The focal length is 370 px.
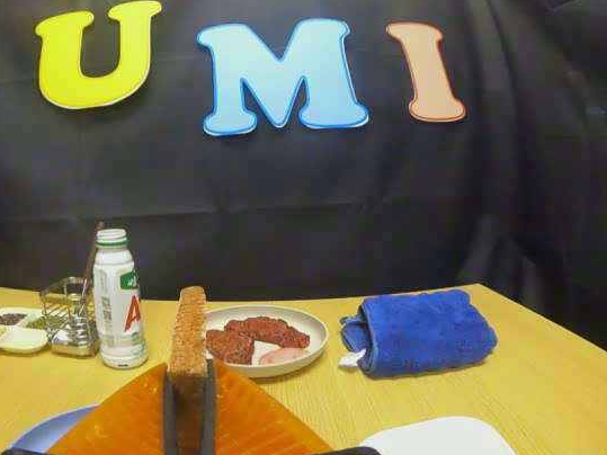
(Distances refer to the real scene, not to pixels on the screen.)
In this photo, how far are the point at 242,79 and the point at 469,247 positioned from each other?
0.73 meters

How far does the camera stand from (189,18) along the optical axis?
0.73 metres

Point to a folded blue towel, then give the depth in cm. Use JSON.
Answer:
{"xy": [418, 331], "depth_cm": 45.1}

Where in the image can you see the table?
(581, 374)

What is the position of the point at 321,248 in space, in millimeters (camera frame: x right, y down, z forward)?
(42, 53, 832)

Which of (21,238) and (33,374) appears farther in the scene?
(21,238)

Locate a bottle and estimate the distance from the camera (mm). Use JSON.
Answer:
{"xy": [121, 311], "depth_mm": 402}

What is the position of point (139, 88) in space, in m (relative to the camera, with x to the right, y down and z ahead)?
(-0.351, -0.366, 0.716)

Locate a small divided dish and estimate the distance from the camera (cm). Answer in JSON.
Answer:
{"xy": [1, 329], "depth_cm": 40.8}

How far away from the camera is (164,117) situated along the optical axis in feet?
2.41

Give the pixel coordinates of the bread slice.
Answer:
(192,337)

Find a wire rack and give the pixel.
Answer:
[69,315]

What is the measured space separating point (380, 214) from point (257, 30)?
0.57m

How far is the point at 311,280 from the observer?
0.84 metres

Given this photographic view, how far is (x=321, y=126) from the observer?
2.637ft

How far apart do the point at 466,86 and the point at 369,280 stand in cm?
63.2

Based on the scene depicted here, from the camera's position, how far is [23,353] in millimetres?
387

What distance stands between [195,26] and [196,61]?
115 millimetres

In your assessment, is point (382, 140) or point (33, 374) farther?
point (382, 140)

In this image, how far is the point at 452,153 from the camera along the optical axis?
0.86 meters

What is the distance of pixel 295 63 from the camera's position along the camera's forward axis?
783mm

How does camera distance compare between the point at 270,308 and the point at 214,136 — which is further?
the point at 214,136

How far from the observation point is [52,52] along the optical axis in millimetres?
647
